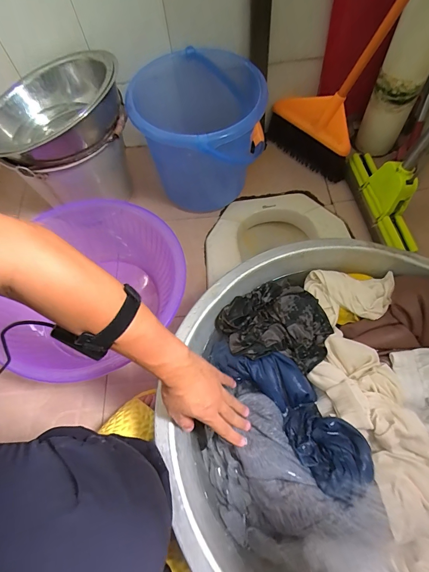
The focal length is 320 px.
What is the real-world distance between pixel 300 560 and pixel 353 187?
32.59 inches

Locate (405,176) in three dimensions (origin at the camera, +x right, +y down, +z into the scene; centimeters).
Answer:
(42.4, -24.2, 69.8)

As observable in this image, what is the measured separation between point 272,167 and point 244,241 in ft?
0.87

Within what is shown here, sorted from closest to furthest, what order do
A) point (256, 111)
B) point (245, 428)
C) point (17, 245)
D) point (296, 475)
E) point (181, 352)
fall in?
point (17, 245) < point (181, 352) < point (296, 475) < point (245, 428) < point (256, 111)

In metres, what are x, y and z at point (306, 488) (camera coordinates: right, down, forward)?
(0.133, 0.290, 0.453)

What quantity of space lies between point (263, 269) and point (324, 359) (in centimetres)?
20.4

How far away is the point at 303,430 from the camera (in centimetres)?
49.9

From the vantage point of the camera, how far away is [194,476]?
0.49 m

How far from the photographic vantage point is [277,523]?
447mm

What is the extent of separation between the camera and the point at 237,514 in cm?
47.6

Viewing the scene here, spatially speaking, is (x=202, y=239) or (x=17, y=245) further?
(x=202, y=239)

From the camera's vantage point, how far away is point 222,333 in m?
0.61

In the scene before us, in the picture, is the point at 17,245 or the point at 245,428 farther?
the point at 245,428

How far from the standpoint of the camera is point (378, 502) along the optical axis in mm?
438

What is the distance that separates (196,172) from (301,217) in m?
0.32

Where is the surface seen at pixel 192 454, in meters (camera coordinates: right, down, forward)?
(-0.035, 0.273, 0.510)

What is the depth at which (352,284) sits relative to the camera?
61.1 centimetres

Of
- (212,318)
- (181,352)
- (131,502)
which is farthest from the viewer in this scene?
(212,318)

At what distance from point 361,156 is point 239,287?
55.5 cm

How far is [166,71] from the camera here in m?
0.79

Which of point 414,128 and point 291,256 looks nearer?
point 291,256

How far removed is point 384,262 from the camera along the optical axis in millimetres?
617

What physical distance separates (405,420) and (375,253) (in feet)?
0.98
